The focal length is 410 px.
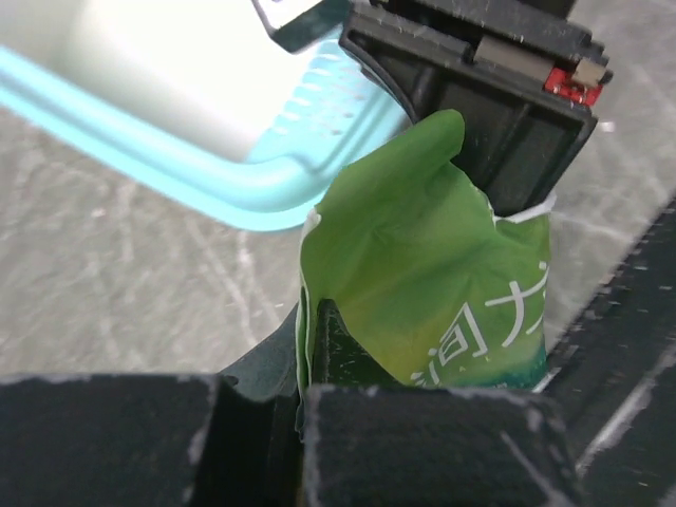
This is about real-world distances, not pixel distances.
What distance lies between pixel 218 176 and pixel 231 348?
177 millimetres

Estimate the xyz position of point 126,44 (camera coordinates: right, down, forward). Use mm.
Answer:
(-240, -241, 466)

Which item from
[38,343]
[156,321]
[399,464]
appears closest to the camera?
[399,464]

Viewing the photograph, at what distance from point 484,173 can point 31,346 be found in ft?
1.627

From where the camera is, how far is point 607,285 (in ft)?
1.086

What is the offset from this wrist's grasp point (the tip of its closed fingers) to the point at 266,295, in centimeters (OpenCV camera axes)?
(-6.0, 1.9, 24.4)

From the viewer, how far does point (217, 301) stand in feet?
1.324

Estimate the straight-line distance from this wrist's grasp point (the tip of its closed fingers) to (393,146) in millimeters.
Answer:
62

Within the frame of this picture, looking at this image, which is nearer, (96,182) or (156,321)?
(156,321)

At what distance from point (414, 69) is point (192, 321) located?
329mm

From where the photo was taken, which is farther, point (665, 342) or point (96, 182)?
point (96, 182)

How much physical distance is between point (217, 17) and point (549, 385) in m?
0.486

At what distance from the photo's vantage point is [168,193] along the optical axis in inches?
12.87

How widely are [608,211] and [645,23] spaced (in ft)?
0.556

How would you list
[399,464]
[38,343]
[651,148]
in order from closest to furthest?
[399,464], [651,148], [38,343]

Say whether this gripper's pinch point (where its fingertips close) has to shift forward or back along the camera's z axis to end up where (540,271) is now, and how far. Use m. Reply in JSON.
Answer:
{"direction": "forward", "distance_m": 0.026}

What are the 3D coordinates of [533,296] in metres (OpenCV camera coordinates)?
(0.084, 0.017, 0.176)

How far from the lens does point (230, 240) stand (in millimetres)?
410

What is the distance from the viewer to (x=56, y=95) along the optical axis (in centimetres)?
29.3

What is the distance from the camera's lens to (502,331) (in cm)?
17.8

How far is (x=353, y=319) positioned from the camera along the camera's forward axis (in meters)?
0.150

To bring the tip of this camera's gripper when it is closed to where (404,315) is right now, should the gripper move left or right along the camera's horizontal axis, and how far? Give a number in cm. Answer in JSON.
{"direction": "right", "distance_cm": 3.2}

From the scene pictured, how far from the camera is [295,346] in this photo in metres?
0.097

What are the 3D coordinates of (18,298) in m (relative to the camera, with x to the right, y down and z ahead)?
(-0.355, 0.047, 0.456)

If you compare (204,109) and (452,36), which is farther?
(204,109)

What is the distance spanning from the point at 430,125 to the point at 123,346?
0.394 m

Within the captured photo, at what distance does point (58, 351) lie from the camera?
17.14 inches
